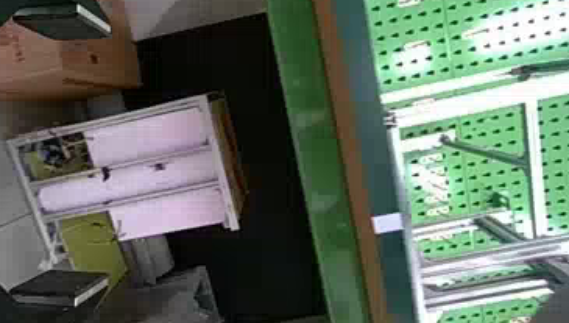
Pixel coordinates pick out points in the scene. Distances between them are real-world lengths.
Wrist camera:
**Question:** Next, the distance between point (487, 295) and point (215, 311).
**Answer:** 111.4 cm

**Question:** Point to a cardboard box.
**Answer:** (61, 58)

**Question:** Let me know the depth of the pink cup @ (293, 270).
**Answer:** not visible

